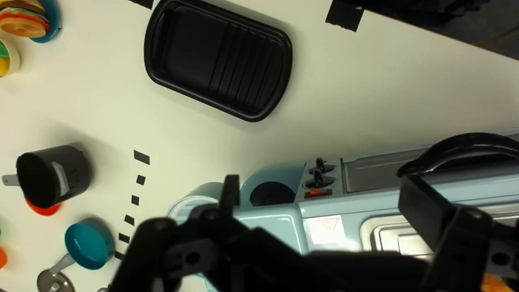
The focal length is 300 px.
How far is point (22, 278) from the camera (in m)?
0.761
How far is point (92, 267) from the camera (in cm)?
66.2
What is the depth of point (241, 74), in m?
0.510
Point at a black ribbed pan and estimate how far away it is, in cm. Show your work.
Position in the image: (219, 56)
Opposite edges: (146, 32), (287, 84)
Size in the image = √((287 − 146)² + (84 − 32)²) = 150 px
True size ≈ 25.7 cm
Depth = focal length × true size / size in the image = 300 × 25.7 / 150 = 51.4 cm
